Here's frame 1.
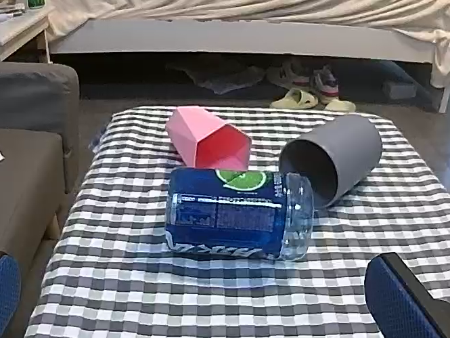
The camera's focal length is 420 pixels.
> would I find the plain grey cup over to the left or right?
Right.
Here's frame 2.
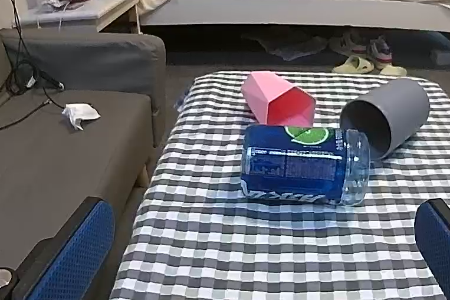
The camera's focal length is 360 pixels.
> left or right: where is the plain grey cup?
Right.
